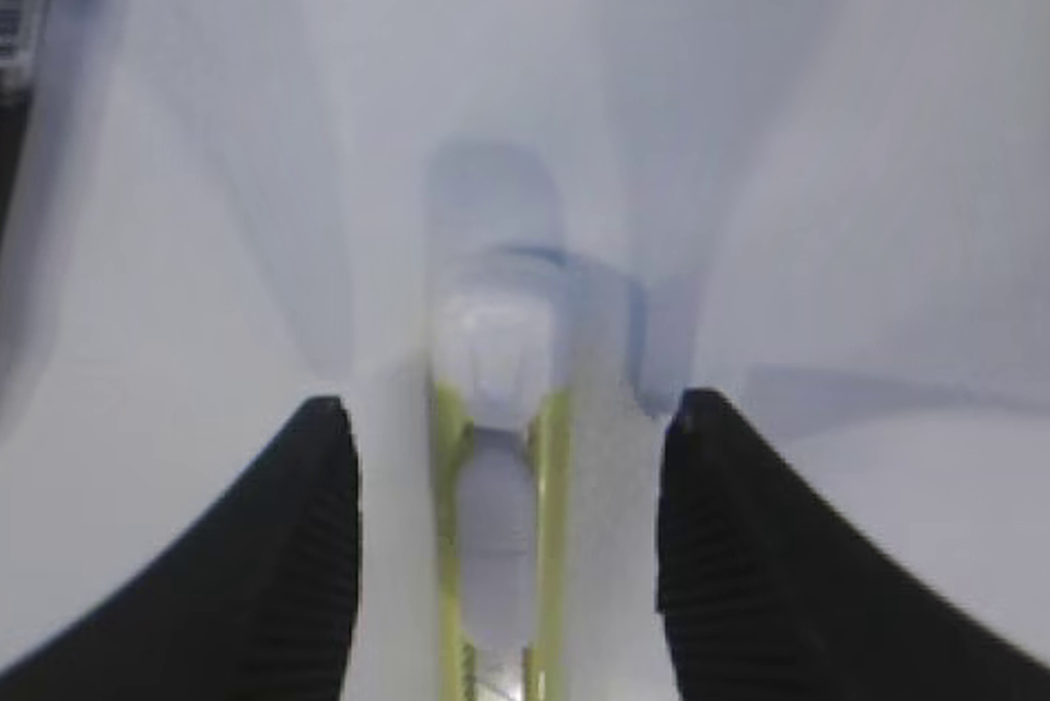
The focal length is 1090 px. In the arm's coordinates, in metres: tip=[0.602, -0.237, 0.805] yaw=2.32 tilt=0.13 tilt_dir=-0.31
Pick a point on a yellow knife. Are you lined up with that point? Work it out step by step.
Yellow knife: pixel (503, 564)
Spot straight below the gripper: (503, 424)
Gap right in the image ≈ 0.001 m
Gap up in the image ≈ -0.016 m
Image right, in the arm's axes = (cos(yaw), sin(yaw)) = (cos(2.32), sin(2.32)) = (-0.681, 0.732)
Image up, in the arm's axes = (-sin(yaw), cos(yaw)) = (-0.732, -0.681)
Move = gap right × image right + gap up × image up = 0.001 × (-0.681, 0.732) + (-0.016) × (-0.732, -0.681) = (0.011, 0.012) m
Goal = tip + move = (0.602, -0.237) + (0.011, 0.012) = (0.613, -0.225) m
Distance to move = √(0.011² + 0.012²) = 0.016 m
Lined up (within 0.02 m)? 0.016 < 0.02, so yes
